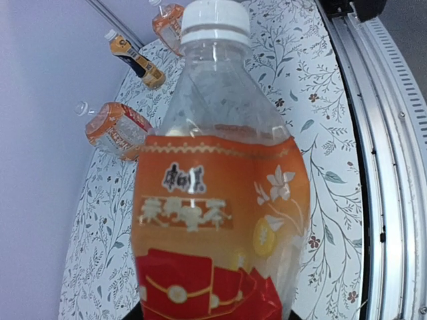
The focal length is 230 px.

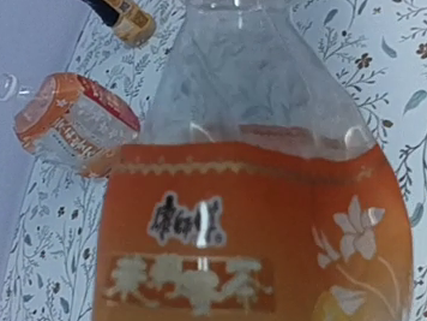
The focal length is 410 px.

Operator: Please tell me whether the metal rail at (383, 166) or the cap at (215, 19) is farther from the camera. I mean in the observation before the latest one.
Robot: the metal rail
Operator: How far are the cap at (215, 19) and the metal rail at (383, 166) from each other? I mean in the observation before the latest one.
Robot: 11.9 inches
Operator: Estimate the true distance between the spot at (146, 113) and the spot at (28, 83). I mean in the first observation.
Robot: 15.5 inches
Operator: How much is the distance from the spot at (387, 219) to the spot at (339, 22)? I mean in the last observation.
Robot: 15.8 inches
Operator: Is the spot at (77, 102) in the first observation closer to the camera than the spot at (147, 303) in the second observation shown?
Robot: no
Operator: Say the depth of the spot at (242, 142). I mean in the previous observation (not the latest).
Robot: 2.5 inches
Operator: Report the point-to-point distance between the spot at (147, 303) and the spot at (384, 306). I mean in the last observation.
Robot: 1.5 inches
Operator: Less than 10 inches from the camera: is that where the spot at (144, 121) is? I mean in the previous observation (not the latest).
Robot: no
